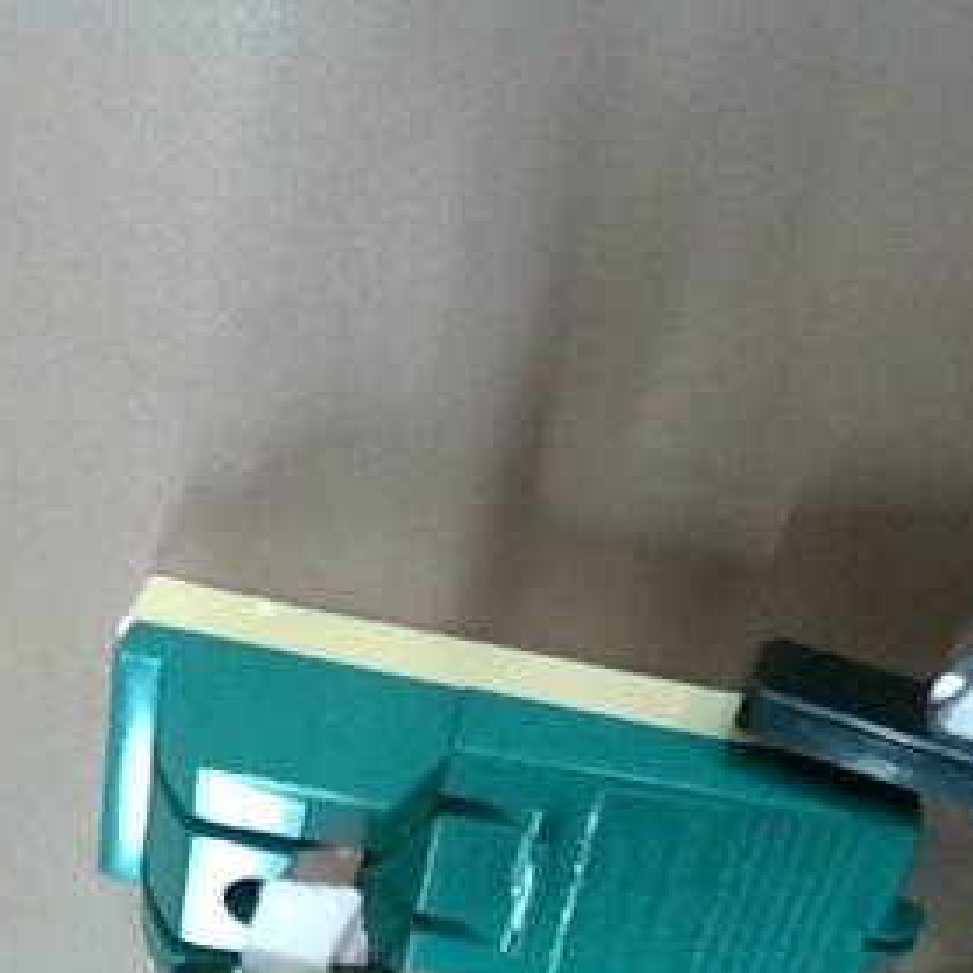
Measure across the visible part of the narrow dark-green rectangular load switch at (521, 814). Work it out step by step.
Physical span ≈ 11.6 cm
Edges: (109, 763), (908, 863)
Apparent span = √((908 − 109)² + (863 − 763)²) = 805 px
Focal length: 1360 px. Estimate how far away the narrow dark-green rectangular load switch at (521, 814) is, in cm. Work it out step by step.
Distance = focal length × physical span / apparent span = 1360 × 11.6 / 805 = 19.6 cm
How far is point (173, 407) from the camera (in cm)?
20.6
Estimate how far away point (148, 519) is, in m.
0.214
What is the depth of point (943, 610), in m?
0.203
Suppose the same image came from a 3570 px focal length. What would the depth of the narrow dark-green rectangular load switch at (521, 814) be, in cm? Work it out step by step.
Distance = focal length × physical span / apparent span = 3570 × 11.6 / 805 = 51.4 cm
